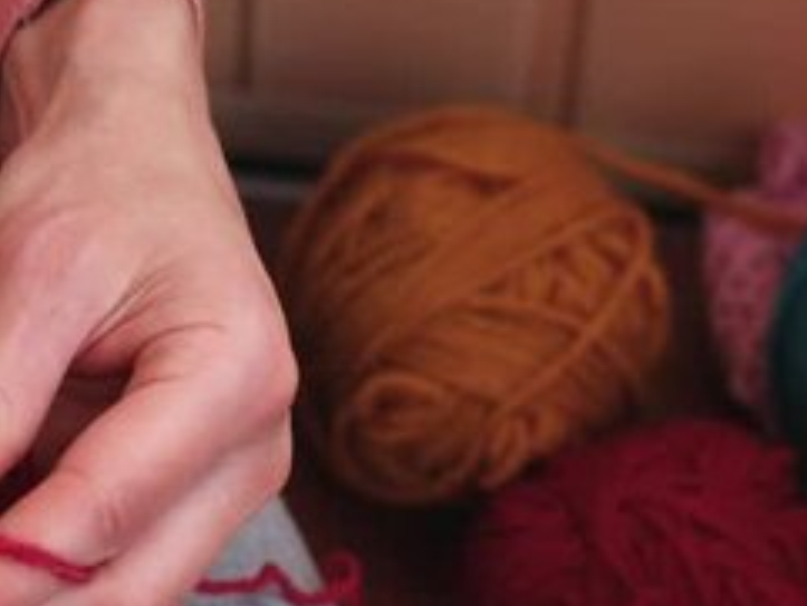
Q1. What's the camera depth reading for the pink yarn ball @ (765,252)? I need it in m.
A1. about 0.80 m

Q2. Compare the ball of wool @ (467,303) with point (5,252): which one is closer to the camera?
A2. point (5,252)

Q3. Estimate the real-world distance between point (122,128) and the pink yarn ball @ (765,252). I need it in m.
A3. about 0.29 m

Q4. Estimate the true distance between the ball of wool @ (467,303) and point (195,192). I need it in m.
A4. about 0.20 m

